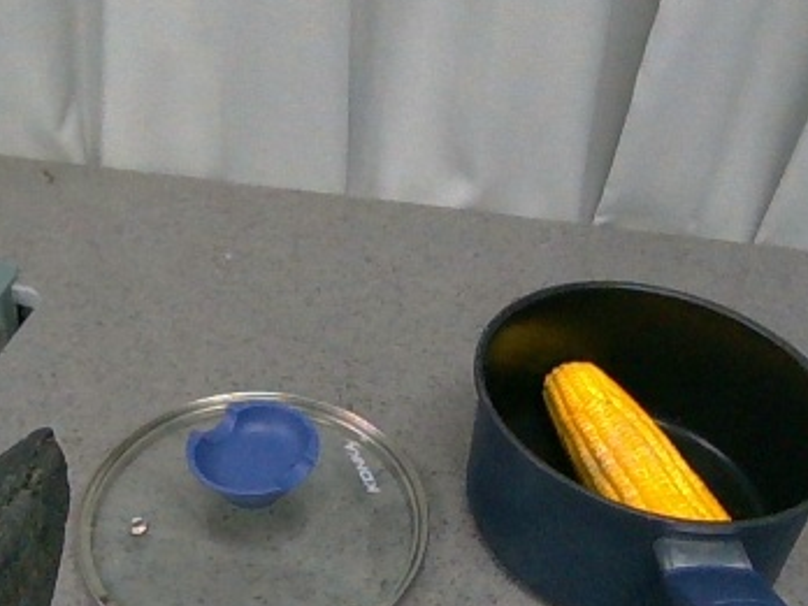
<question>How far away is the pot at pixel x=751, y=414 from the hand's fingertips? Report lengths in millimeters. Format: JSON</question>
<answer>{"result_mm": 422}</answer>
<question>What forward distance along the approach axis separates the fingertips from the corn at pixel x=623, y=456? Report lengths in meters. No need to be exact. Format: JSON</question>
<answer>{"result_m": 0.25}</answer>
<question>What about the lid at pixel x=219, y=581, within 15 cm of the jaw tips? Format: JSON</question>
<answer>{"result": false}</answer>
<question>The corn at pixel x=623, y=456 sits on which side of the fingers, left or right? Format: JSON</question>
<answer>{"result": "right"}</answer>
